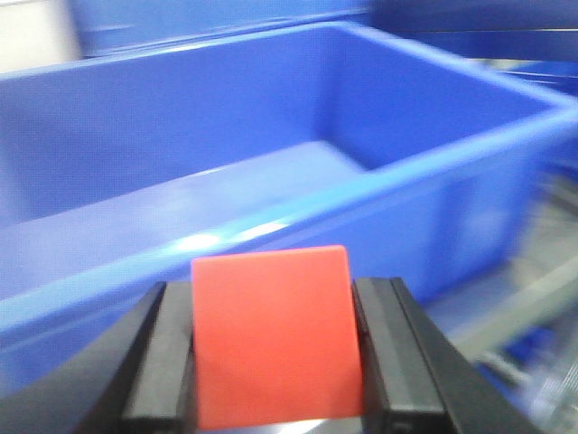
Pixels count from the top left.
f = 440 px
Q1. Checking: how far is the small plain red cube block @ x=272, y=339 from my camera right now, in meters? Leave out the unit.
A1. 0.095

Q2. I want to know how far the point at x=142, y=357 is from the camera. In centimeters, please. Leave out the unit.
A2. 8.6

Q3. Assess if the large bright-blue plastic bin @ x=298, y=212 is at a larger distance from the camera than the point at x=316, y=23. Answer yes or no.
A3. no

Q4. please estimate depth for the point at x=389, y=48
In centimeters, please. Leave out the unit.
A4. 52.0

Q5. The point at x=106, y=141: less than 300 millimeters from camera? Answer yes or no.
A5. no

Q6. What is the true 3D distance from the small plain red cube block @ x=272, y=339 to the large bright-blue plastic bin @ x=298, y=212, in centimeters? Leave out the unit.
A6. 16.9

